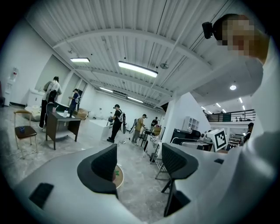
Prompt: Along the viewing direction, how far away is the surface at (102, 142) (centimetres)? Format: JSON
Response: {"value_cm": 216.7}

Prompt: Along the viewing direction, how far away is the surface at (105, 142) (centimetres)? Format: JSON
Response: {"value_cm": 226.6}

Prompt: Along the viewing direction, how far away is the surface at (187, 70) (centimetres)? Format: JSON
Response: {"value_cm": 145.1}

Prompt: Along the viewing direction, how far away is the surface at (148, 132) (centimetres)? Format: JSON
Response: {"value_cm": 329.1}

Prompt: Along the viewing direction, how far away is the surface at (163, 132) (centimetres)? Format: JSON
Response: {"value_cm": 293.5}

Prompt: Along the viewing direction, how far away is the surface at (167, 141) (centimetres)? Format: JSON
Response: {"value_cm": 212.6}

